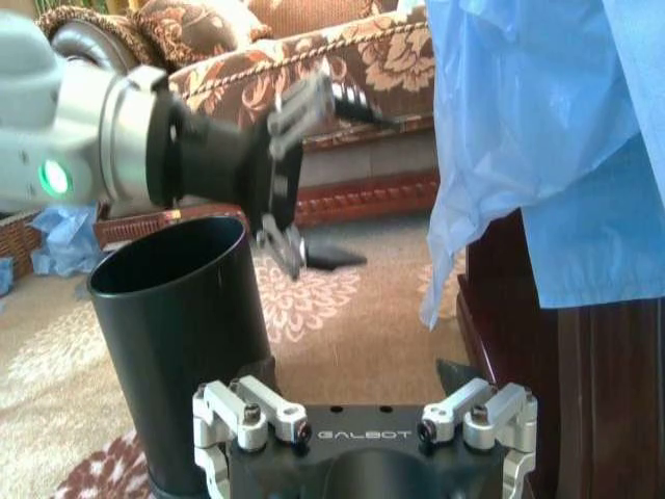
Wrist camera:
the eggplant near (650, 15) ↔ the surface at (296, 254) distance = Not visible.
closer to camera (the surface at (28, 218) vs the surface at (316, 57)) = The surface at (316, 57).
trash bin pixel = (187, 344)
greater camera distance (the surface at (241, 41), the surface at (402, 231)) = The surface at (241, 41).
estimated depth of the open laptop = No open laptop in view.
